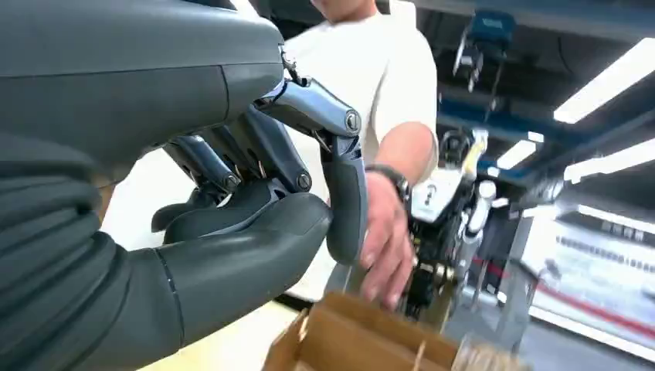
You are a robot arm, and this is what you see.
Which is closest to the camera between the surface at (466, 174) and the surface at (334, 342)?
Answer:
The surface at (334, 342)
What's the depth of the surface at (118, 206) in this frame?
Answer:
50.3cm
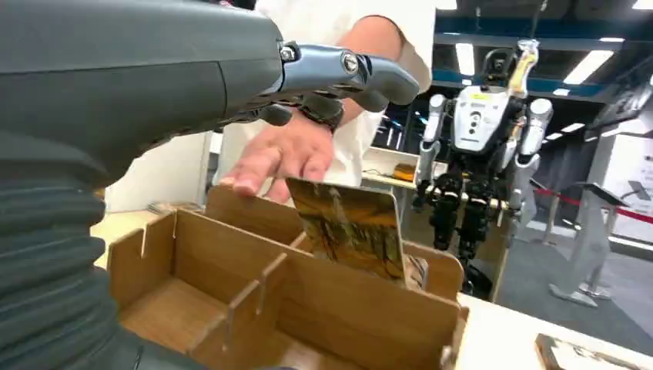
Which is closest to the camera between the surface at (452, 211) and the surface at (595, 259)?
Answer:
The surface at (452, 211)
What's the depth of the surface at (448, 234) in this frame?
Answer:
201.5cm
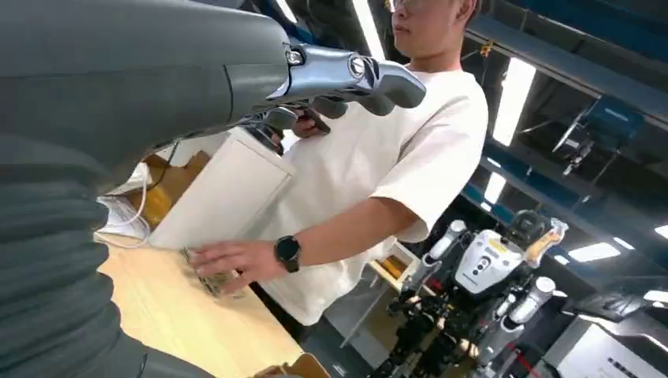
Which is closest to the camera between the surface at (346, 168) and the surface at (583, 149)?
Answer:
The surface at (346, 168)
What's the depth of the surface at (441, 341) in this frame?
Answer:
191.8cm
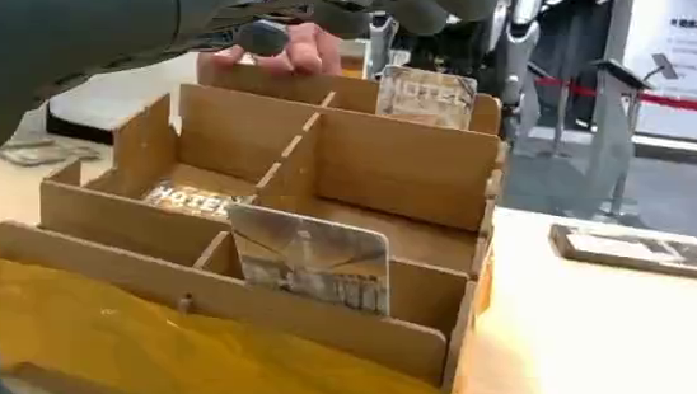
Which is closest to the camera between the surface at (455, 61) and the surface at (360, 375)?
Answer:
The surface at (360, 375)
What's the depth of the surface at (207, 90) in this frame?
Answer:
31.8cm
